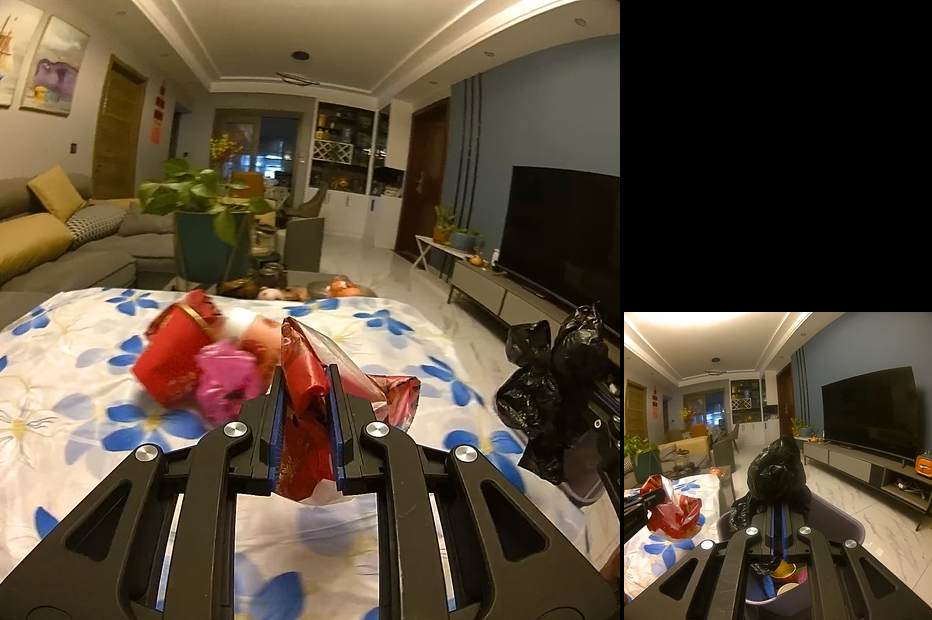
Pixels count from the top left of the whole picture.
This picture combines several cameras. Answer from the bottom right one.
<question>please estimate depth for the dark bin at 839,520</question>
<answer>~25.2 centimetres</answer>
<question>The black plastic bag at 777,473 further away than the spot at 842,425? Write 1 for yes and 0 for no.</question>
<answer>0</answer>
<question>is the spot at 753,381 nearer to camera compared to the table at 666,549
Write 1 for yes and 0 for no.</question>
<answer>0</answer>
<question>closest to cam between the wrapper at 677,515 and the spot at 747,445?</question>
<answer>the wrapper at 677,515</answer>
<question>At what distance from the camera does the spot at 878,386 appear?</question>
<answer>~103.2 centimetres</answer>
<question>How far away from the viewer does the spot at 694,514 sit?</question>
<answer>~15.2 centimetres</answer>
